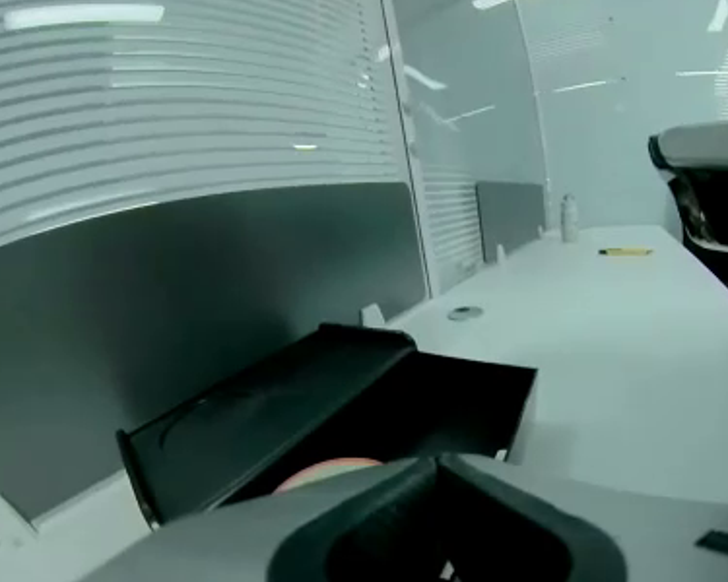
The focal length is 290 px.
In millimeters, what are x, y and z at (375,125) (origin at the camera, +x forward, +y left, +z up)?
(525, -12, 317)

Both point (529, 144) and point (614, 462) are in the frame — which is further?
point (529, 144)

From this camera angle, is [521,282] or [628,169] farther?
[628,169]

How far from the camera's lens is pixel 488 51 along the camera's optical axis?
85.4 cm

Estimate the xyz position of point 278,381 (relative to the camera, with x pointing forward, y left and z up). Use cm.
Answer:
(25.5, 7.7, -7.8)

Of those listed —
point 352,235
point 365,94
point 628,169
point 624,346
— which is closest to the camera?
point 624,346

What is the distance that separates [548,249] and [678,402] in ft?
2.840

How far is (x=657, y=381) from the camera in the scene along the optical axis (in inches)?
7.50

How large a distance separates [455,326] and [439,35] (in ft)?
2.568

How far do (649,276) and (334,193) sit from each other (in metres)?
0.652

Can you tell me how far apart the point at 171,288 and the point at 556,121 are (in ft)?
5.898

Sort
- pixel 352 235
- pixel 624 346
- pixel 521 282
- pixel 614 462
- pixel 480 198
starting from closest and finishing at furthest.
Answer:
pixel 614 462 < pixel 624 346 < pixel 352 235 < pixel 521 282 < pixel 480 198

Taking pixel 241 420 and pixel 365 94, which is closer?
pixel 241 420

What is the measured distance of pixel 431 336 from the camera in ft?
1.448

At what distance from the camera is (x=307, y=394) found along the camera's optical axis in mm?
225

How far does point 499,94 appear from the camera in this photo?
0.910 meters

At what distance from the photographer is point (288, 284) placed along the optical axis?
379 millimetres

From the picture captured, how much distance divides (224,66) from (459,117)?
600 mm

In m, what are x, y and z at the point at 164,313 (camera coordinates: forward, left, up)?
(0.280, 0.203, -0.020)

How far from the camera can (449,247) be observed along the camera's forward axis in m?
0.671

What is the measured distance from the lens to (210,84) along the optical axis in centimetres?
33.1

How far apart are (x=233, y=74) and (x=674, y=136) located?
0.482 meters

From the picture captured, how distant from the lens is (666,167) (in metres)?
0.118
